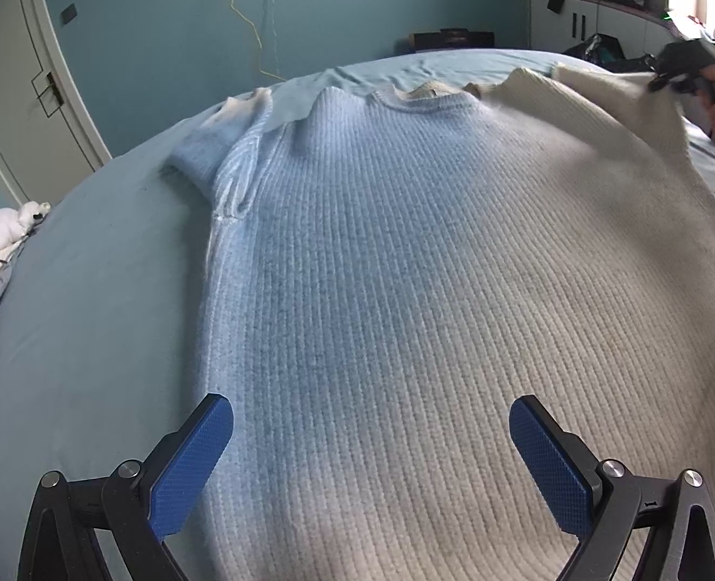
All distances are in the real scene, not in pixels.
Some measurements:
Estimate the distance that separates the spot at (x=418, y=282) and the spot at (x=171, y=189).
403 mm

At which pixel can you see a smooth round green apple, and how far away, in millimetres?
smooth round green apple not found

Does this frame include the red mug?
no

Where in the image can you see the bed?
(x=98, y=276)

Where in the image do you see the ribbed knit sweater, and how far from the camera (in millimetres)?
(x=394, y=276), 244 mm

